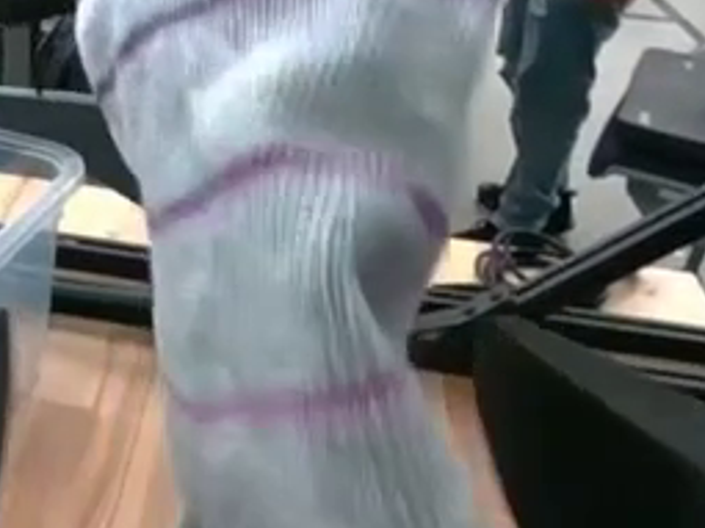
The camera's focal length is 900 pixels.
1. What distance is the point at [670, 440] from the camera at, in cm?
The camera is separated from the point at [670, 440] by 8.0 cm.
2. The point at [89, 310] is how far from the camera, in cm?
From the lens, the point at [89, 310] is about 65.5 cm away.
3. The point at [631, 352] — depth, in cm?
The point at [631, 352] is at a depth of 72.5 cm.
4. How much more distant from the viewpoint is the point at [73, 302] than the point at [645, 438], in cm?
Subtracting the depth of the point at [645, 438] from that of the point at [73, 302] gives 57.1 cm.
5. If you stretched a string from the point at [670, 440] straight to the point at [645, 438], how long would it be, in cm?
Measured point to point, the point at [670, 440] and the point at [645, 438] are 0.2 cm apart.
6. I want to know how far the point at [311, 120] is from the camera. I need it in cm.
In this image, the depth of the point at [311, 120] is roughly 11.1 cm.
